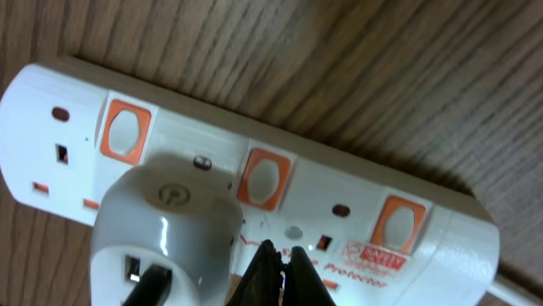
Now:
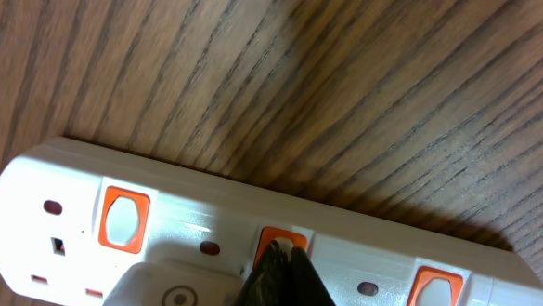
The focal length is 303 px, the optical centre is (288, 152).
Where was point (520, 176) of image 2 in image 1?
[463, 112]
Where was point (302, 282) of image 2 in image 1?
on the gripper
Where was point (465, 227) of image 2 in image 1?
[422, 165]
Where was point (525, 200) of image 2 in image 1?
[472, 135]
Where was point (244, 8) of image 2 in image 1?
out of view
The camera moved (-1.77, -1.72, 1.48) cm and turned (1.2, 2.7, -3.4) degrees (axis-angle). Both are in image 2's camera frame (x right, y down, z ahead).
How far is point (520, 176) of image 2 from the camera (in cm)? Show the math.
In image 1: (463, 112)
Lens distortion: small
Without the rotation = (463, 112) rotated by (-1.2, -2.7, 3.4) degrees = (446, 129)
Disparity in x = 446 - 520 = -74 px
Pixels from centre = 446 - 288 = 158 px
Depth = (focal length * move right - pixels from centre * move ahead) / disparity = (303 * (-1.77) - 158 * 1.48) / (-74) = (-536.31 - 233.84) / (-74) = -770.15 / (-74) = 10.4 cm
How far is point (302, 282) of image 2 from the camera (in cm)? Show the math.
In image 1: it moves with the camera, so can't triangulate
Depth ~ 7.0 cm
